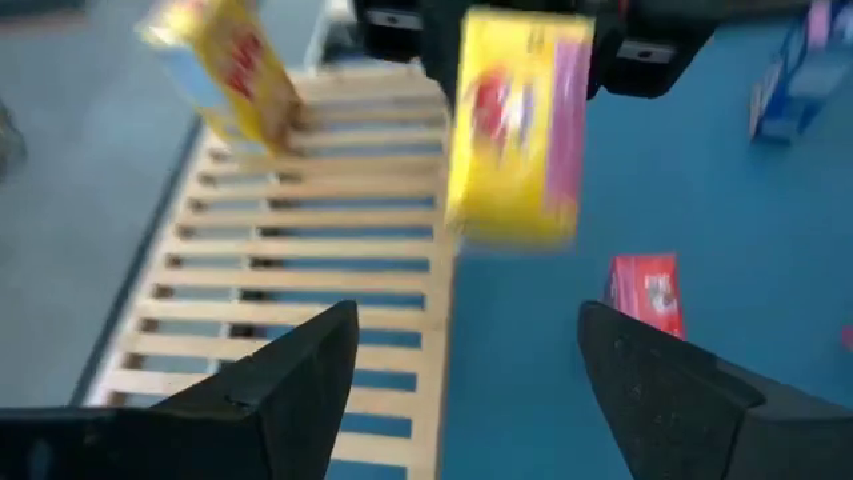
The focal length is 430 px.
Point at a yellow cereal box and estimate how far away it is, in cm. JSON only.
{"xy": [205, 38], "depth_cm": 29.0}
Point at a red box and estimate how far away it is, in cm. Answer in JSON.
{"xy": [641, 294], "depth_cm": 31.3}
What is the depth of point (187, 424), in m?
0.044
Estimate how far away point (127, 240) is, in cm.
171.7
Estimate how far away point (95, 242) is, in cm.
174.8
